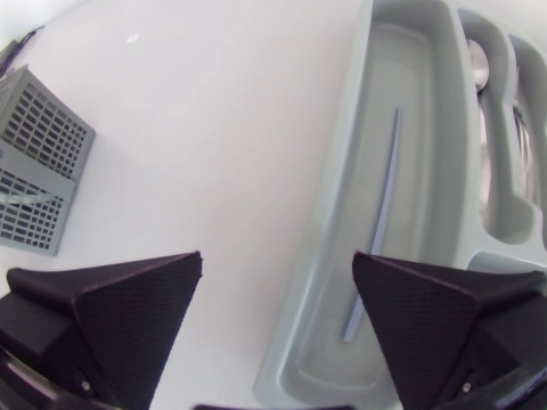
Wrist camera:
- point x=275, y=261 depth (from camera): 6.6 inches
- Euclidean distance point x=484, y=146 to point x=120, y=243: 12.4 inches
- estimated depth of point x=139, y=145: 8.2 inches
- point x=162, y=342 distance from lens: 2.8 inches
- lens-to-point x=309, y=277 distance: 4.8 inches
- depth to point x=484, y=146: 6.3 inches
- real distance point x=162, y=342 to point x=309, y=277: 3.0 inches
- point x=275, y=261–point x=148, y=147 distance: 5.8 inches
